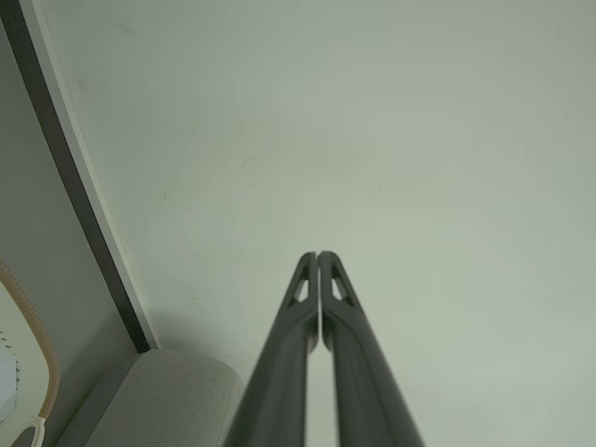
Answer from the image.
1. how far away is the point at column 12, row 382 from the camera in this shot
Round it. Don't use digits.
forty centimetres
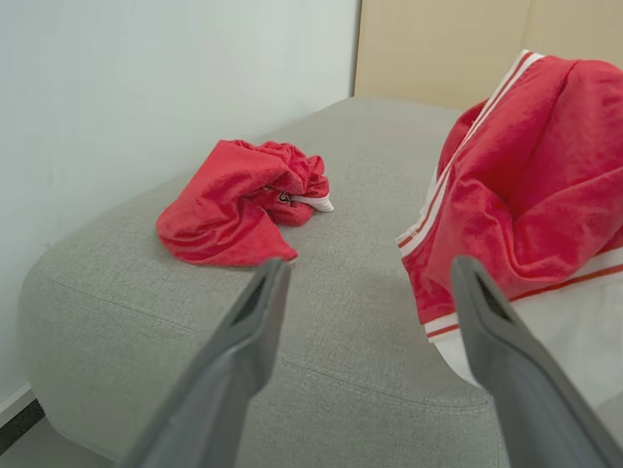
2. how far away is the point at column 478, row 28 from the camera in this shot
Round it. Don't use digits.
one hundred twenty-two centimetres
